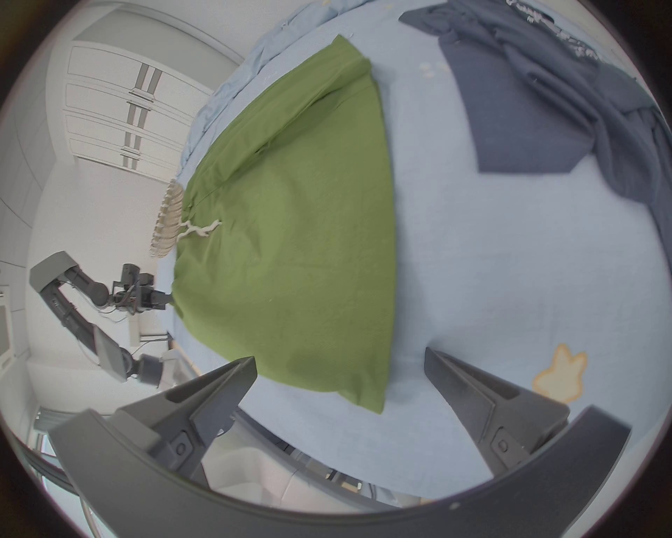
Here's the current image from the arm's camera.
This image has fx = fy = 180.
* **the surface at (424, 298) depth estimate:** 8.9 centimetres
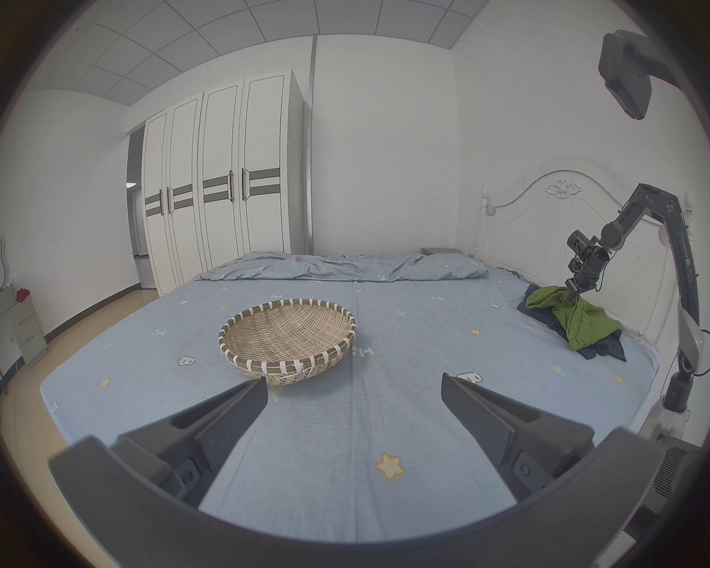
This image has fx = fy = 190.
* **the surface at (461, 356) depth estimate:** 38.7 centimetres
